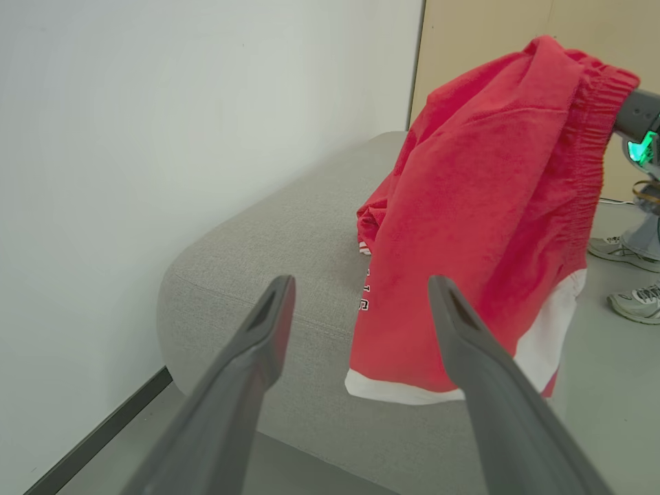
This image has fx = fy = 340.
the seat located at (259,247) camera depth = 448mm
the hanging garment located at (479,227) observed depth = 183mm
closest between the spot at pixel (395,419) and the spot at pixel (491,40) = the spot at pixel (395,419)
